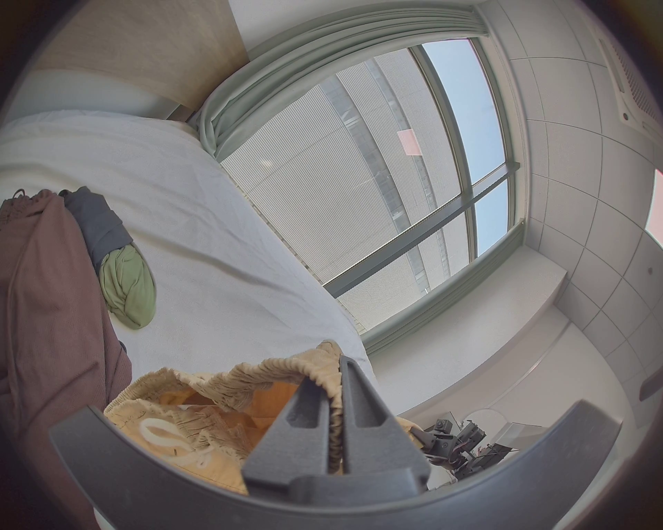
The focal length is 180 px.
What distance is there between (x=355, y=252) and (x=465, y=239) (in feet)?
4.255

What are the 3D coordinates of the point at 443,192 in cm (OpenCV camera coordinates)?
(103.7, -67.1, 142.8)

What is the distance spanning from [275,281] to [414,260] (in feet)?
4.406

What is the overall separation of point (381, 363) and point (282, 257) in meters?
1.761

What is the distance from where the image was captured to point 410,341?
192.6 cm

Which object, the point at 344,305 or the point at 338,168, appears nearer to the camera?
the point at 338,168

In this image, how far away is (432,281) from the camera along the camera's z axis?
1.814m

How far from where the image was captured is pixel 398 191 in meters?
1.330

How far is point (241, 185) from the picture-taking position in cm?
103.0

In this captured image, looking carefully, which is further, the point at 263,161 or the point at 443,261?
the point at 443,261

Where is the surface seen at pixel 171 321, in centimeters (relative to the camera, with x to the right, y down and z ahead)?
(-28.9, 10.2, 24.6)

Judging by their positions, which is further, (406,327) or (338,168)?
(406,327)

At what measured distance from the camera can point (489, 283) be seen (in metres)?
1.810

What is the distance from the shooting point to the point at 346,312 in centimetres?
165.0

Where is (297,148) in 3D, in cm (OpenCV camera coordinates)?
(-21.8, -73.8, 100.2)

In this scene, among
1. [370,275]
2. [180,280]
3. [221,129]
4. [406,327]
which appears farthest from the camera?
[406,327]

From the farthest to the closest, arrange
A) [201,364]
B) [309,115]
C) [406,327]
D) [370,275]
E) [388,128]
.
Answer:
[406,327] → [370,275] → [388,128] → [309,115] → [201,364]

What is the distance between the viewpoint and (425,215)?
1505 millimetres

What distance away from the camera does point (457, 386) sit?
148.3 cm

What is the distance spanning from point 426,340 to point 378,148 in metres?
2.013

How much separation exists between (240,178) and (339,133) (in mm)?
704

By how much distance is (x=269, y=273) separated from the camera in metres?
0.731

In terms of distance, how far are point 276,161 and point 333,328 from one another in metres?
1.105
